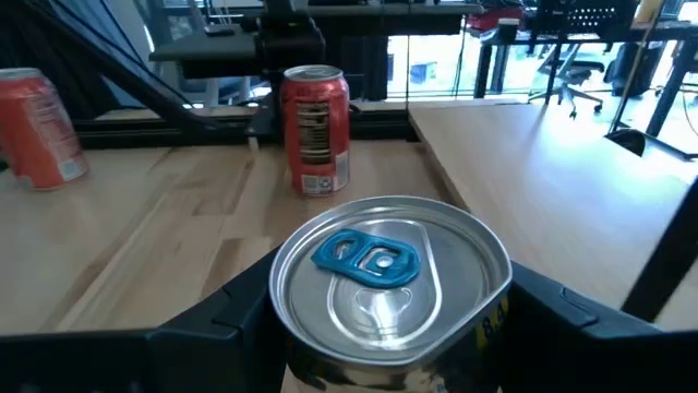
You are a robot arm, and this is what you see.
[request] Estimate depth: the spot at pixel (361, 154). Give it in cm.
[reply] ~47.1 centimeters
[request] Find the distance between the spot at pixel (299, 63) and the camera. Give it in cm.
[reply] ~45.2 centimeters
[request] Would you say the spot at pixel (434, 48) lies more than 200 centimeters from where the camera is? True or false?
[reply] true
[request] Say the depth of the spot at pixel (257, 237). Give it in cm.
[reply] ~31.9 centimeters
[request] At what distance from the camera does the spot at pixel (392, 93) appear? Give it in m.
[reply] ~3.315 meters
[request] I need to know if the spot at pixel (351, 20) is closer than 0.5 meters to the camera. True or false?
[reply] false
